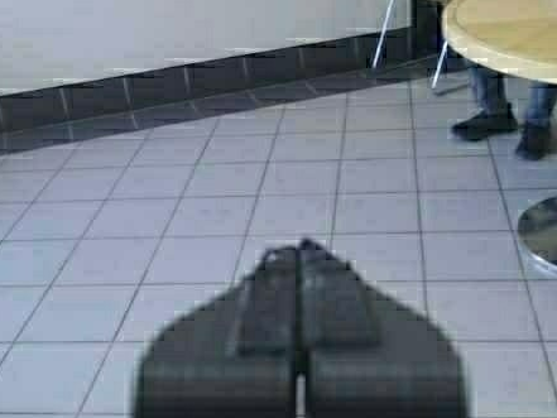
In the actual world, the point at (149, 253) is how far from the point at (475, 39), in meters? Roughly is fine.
About 1.10m.
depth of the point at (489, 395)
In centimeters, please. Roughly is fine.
That's 168cm.
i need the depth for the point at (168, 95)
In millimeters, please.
The point at (168, 95) sits about 3290mm away.
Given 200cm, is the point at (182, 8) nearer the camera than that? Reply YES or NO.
NO
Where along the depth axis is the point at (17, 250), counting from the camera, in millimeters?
It's about 2457mm away.
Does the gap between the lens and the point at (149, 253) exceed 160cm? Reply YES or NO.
YES
